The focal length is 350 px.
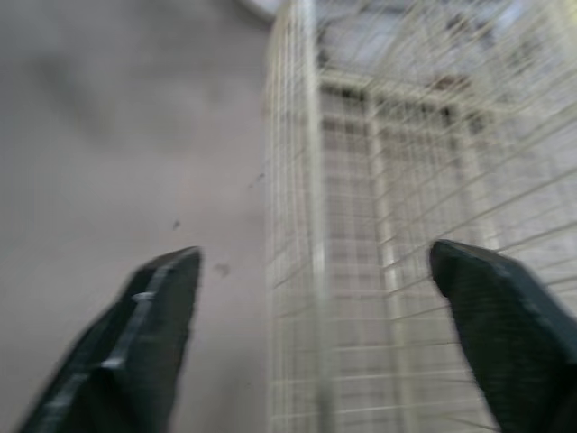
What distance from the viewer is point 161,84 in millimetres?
225

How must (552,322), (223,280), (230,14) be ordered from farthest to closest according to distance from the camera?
(230,14) → (223,280) → (552,322)

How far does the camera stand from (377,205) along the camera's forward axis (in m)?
0.226

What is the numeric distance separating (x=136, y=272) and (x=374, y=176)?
186 millimetres

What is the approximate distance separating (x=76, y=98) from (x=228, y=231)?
4.78 inches

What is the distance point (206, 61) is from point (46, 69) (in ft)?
0.317

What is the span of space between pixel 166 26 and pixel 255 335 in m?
0.215

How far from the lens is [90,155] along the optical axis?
197mm

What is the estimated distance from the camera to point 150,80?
0.734ft

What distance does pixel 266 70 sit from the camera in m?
0.249

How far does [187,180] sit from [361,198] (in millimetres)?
108

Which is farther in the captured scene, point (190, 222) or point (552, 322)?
point (190, 222)

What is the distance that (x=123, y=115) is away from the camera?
0.691 feet

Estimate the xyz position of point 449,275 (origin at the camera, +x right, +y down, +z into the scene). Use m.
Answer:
(0.042, 0.015, 0.092)

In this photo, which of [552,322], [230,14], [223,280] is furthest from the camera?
[230,14]

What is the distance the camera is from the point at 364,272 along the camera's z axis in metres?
0.207

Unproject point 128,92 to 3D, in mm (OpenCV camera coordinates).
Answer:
(-100, -78, 217)

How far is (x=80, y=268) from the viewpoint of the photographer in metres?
0.174

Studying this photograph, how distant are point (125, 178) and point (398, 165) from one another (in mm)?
173

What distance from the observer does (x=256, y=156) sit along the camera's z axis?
22.2cm

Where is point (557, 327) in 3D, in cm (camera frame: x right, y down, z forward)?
(4.7, 1.9, 6.1)

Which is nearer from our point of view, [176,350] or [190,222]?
[176,350]

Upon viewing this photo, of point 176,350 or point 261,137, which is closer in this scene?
point 176,350
